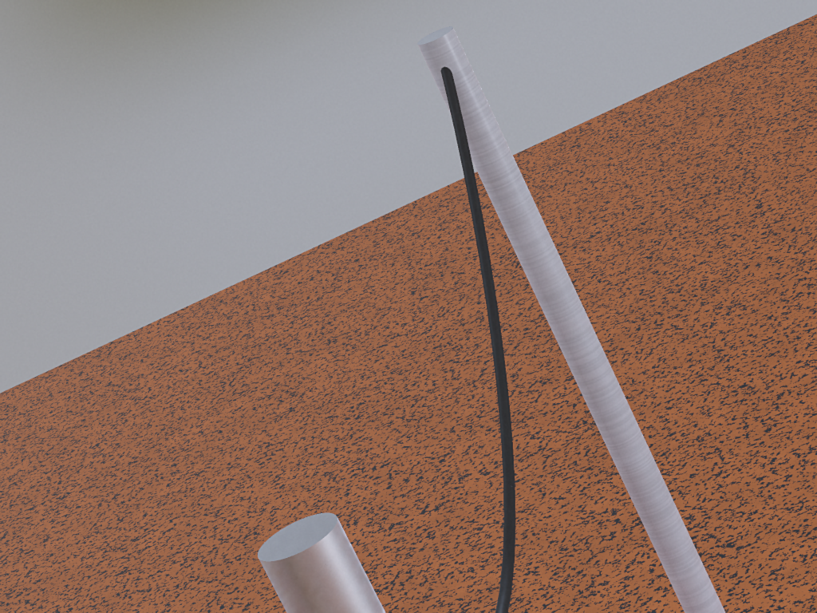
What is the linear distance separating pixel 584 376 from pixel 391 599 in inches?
97.96

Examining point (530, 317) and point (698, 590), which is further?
point (530, 317)

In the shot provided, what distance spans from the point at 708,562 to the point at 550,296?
7.158 ft

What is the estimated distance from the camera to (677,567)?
1278mm

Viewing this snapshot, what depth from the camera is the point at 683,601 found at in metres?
1.286

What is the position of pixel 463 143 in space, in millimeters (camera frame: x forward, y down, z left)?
(1191, -70, -24)

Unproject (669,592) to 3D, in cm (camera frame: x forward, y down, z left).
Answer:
(334.6, 34.6, -31.6)

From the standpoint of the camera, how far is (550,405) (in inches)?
162.02

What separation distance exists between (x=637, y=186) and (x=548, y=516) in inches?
52.17

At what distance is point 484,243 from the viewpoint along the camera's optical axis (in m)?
1.169

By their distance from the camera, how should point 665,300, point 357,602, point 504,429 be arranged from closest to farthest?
point 357,602 → point 504,429 → point 665,300

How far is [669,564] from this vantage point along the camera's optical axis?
1279mm

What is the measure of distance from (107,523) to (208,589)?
0.528 meters

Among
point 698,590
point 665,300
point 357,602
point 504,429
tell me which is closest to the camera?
point 357,602

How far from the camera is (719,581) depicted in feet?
10.869

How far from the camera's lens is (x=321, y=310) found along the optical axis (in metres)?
5.111

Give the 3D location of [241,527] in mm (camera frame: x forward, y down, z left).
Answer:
(4228, 339, 256)

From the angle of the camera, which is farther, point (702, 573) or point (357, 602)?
point (702, 573)

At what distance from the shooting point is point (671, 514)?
127.2cm

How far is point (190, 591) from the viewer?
160.42 inches

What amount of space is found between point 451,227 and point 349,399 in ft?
2.463

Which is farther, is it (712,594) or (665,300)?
(665,300)

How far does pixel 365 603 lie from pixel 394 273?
4232mm
